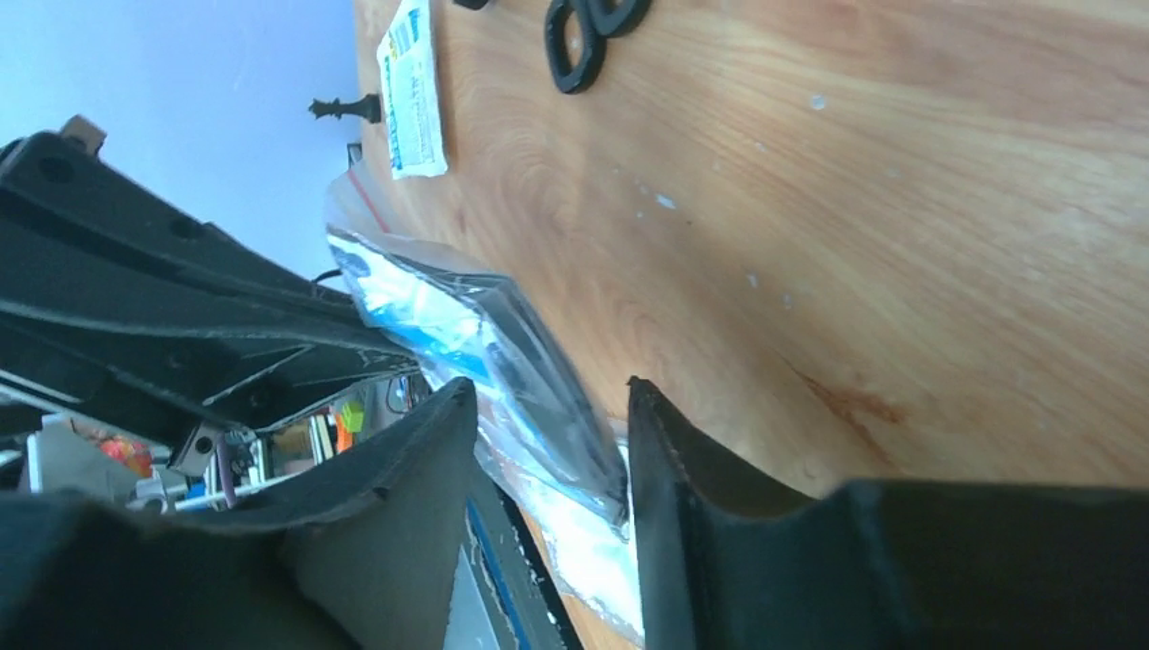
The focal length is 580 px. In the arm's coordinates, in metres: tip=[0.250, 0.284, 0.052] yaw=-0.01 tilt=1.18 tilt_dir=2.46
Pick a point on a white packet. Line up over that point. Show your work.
White packet: at (404, 53)
Spot straight below the gripper: (545, 392)
Offset right in the image ≈ -0.243 m
Offset up in the image ≈ 0.121 m
Image right, in the arm's axes = (cos(yaw), sin(yaw)) = (cos(-0.01), sin(-0.01)) = (1.000, -0.010)
Image up, in the arm's axes = (-sin(yaw), cos(yaw)) = (0.010, 1.000)
Move = offset right × image right + offset up × image up = -0.243 × (1.000, -0.010) + 0.121 × (0.010, 1.000) = (-0.242, 0.123) m
Target = tip + move = (0.250, 0.284) + (-0.242, 0.123) = (0.008, 0.407) m
Distance to move = √((-0.242)² + 0.123²) = 0.271 m
Lined up before moving (within 0.02 m)? 0.271 ≥ 0.02, so no
